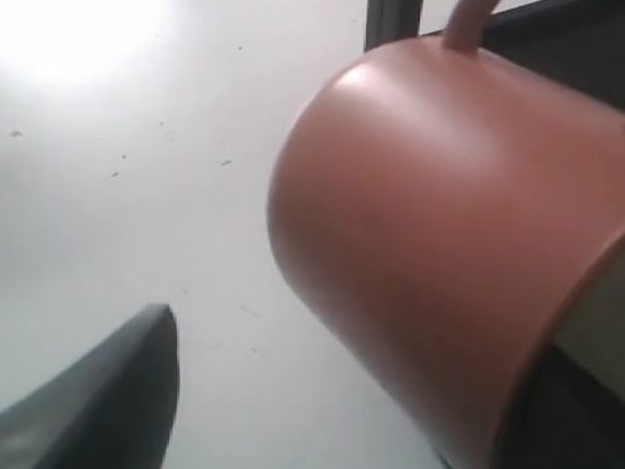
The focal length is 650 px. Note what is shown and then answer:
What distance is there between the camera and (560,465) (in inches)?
3.37

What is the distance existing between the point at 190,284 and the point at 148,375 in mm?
297

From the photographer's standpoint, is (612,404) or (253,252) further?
(253,252)

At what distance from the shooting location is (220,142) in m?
0.47

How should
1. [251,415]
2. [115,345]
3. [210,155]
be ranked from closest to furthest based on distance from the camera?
[115,345], [251,415], [210,155]

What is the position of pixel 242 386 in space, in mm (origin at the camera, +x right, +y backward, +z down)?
(-37, -356, 80)

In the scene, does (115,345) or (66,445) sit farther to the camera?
(115,345)

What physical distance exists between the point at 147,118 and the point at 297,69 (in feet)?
0.41

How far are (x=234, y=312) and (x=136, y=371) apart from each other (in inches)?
11.26

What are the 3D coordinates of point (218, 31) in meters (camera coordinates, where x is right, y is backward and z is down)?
(-0.080, -0.547, -0.173)

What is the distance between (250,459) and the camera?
1.091 ft

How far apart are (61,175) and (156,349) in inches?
14.83

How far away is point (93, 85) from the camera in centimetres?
50.6

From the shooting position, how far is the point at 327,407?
1.137 feet

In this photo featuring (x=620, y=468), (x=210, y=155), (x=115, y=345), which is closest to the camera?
(x=620, y=468)

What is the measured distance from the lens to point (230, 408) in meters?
0.35

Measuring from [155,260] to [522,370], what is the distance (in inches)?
13.21

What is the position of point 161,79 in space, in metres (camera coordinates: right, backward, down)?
(-0.118, -0.509, -0.121)

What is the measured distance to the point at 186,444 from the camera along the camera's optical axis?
116mm

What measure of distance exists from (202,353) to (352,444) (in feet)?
0.32

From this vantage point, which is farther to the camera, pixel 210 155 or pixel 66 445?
pixel 210 155

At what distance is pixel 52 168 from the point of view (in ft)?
1.49

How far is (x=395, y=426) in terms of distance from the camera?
0.34m
